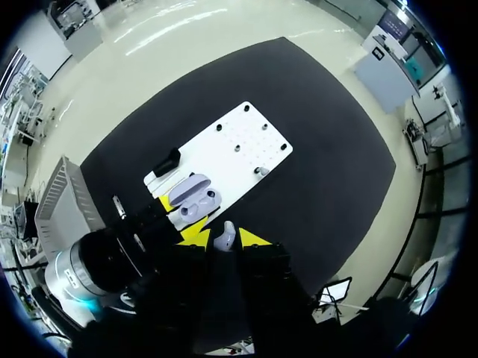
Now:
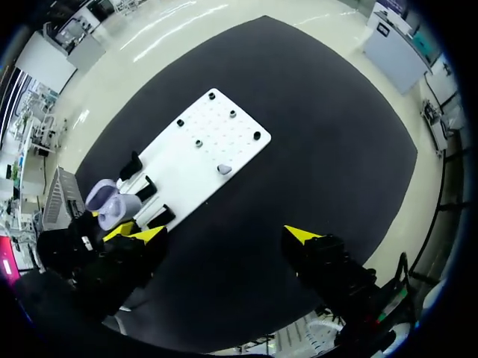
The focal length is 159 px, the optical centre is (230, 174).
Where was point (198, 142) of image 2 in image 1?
[238, 146]
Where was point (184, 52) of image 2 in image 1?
[212, 60]
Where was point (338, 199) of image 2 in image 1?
[337, 197]
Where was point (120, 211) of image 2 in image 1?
[214, 203]
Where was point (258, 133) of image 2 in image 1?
[284, 145]
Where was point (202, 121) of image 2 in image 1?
[238, 129]
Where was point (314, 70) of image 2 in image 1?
[321, 96]
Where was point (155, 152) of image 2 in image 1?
[192, 151]
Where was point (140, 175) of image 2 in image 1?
[175, 172]
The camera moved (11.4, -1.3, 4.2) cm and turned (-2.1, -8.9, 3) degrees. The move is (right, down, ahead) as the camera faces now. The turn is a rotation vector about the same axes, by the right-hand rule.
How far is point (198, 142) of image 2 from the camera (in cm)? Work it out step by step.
In image 1: (238, 146)
Lens distortion: small
With the camera's turn undone = (238, 146) rotated by (2.1, 8.9, -3) degrees = (262, 138)
Disparity in x = 262 − 198 = 64 px
Pixels from centre = 262 − 230 = 32 px
Depth = (focal length × move right − pixels from centre × move ahead) ÷ disparity = (159 × 11.4 − 32 × 4.2) ÷ 64 = (1812.6 − 134.4) ÷ 64 = 1678.2 ÷ 64 = 26.2 cm
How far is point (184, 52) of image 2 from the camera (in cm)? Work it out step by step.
In image 1: (212, 60)
Lens distortion: too large to triangulate
Depth by eye ≈ 33.4 cm
